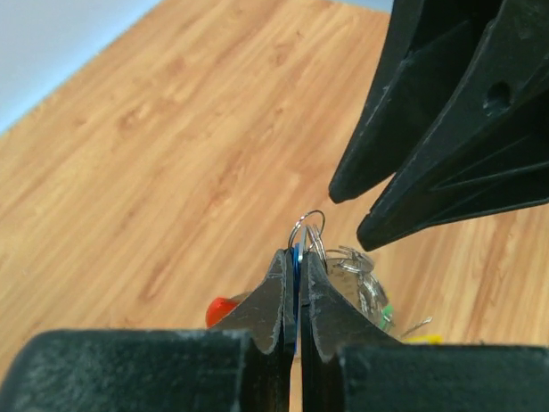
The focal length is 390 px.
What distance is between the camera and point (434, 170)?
5.02 inches

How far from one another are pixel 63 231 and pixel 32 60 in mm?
291

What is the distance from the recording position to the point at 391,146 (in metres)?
0.161

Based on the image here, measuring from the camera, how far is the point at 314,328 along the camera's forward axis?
0.077 metres

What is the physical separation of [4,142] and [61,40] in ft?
0.583

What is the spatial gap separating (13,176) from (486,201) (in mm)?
560

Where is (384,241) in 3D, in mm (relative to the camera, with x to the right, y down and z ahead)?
(46, 15, 157)

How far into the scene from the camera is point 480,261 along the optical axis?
0.369 metres

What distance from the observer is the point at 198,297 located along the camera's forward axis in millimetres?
392

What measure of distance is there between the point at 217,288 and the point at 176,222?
0.097 metres

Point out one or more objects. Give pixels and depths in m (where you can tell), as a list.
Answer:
- keyring [308, 229]
- red clip [221, 309]
- blue-headed key [296, 263]: 0.129 m

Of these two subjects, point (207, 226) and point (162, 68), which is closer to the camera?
point (207, 226)

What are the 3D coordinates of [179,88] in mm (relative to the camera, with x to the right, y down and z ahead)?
(-136, -169, 569)

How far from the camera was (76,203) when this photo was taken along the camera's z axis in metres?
0.478

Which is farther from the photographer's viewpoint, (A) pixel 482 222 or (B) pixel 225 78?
(B) pixel 225 78

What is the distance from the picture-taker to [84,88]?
1.956 ft

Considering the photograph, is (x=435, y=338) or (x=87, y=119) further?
(x=87, y=119)

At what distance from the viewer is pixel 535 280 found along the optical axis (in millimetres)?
352
